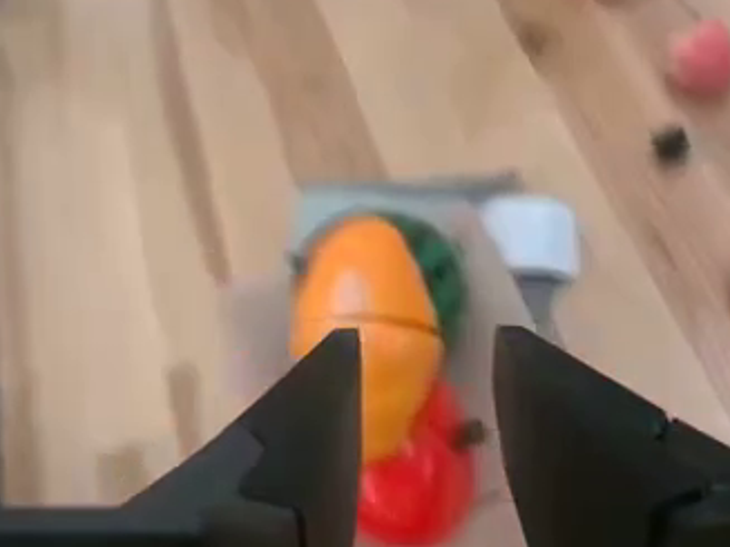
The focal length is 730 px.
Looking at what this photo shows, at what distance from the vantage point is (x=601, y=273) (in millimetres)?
308

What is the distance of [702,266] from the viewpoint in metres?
0.297

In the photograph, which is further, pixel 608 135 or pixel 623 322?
pixel 608 135

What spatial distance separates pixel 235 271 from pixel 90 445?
0.108 m

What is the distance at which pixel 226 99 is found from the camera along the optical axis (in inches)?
15.99

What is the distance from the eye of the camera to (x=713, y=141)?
0.313 metres

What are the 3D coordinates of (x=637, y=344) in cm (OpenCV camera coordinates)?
(10.9, 2.8, 29.3)

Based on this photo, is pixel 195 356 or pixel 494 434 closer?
pixel 494 434

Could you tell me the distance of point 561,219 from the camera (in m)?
0.315

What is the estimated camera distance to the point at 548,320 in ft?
1.006

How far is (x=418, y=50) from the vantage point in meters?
0.378

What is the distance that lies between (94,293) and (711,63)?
1.046ft

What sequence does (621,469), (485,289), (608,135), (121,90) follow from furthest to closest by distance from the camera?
(121,90) → (608,135) → (485,289) → (621,469)

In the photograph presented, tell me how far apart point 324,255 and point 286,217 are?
0.142 metres

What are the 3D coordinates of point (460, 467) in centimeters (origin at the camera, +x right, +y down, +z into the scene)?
(3.1, 6.2, 23.7)

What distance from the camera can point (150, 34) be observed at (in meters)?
0.444

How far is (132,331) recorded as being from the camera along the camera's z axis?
1.206 feet

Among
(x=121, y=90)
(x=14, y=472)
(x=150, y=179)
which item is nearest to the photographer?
(x=14, y=472)

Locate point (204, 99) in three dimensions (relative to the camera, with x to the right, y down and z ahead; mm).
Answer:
(-93, -100, 411)

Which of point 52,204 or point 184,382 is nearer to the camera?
point 184,382

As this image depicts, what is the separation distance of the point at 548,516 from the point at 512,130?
282mm

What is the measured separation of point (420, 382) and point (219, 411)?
150 mm

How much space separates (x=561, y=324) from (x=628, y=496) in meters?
0.247
